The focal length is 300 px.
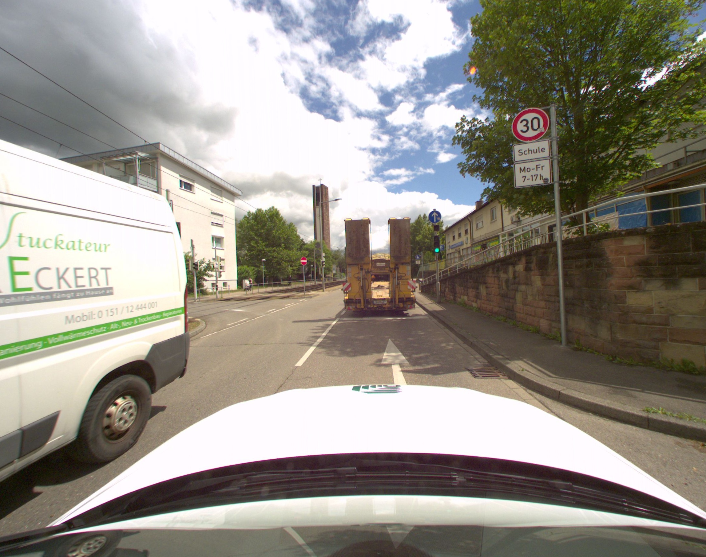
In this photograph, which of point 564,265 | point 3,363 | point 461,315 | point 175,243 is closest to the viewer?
point 3,363

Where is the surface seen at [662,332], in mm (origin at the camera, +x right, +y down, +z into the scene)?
(4086, 703, 3676)

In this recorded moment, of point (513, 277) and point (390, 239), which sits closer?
point (513, 277)

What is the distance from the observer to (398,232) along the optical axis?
10118 millimetres

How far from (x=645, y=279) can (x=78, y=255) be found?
20.3 feet

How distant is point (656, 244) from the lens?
12.1 ft

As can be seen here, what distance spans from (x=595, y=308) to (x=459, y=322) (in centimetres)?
368

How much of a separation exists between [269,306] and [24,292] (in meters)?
13.8

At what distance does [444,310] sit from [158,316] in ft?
30.0

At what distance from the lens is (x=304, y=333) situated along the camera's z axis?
322 inches

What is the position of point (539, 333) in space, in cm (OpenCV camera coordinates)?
(381, 111, 584)

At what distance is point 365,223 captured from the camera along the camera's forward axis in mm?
10052

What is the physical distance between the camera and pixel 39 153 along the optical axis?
225cm

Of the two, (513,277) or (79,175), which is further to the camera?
(513,277)

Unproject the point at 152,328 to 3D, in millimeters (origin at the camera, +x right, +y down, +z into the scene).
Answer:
(-1960, 481, 3104)

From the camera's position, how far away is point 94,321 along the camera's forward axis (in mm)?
2490

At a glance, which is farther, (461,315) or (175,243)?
(461,315)

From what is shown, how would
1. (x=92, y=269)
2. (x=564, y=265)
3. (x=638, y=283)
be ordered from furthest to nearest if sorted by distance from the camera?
(x=564, y=265) > (x=638, y=283) > (x=92, y=269)

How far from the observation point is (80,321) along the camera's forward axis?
7.79 feet

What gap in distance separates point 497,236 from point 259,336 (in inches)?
971

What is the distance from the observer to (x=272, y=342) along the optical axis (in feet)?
23.1

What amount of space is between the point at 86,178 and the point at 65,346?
1.33 m

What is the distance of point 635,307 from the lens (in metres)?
3.85
